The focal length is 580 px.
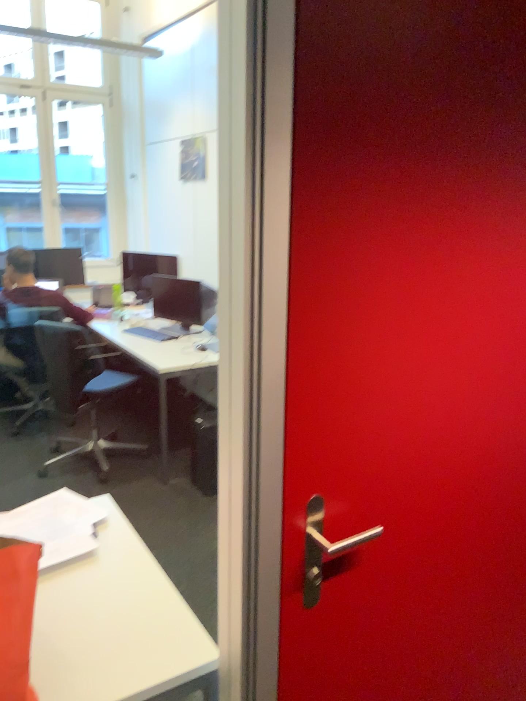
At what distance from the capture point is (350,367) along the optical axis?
104 cm

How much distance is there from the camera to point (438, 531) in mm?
1315

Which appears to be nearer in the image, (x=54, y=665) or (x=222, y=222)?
(x=222, y=222)

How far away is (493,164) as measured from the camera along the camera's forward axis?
113 cm

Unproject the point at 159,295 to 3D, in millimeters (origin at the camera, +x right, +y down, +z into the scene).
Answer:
(-774, -354, 4363)

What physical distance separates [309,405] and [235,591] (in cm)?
36

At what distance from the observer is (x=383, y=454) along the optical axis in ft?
3.76

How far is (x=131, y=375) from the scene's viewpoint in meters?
3.57

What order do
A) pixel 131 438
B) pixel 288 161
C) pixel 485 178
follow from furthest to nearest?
pixel 131 438 → pixel 485 178 → pixel 288 161

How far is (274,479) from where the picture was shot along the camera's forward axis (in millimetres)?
1002

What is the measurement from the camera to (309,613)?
1127mm

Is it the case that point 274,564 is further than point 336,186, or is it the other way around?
point 274,564

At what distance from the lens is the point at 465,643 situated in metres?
1.47

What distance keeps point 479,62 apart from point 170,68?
4.12 m

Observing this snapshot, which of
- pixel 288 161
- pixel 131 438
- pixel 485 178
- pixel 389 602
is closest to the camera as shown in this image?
pixel 288 161

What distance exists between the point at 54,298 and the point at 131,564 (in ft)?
9.91

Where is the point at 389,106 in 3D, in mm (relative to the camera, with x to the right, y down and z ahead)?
(213, -395, 971)

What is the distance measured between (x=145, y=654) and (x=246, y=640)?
0.30 meters

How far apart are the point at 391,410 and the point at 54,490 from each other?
280 cm

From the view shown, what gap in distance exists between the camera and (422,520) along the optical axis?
127 cm

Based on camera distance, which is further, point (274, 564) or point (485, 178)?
point (485, 178)

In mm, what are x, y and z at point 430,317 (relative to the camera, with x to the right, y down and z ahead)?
(328, -49, 1132)

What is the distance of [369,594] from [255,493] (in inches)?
16.8
